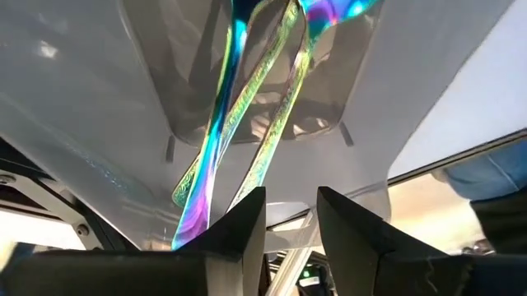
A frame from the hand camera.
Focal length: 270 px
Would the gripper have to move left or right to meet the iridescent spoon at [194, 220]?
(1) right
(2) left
2
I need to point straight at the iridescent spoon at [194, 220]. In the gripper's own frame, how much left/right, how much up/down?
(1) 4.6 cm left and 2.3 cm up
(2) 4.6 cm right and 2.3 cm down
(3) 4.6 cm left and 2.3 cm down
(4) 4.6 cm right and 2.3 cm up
3
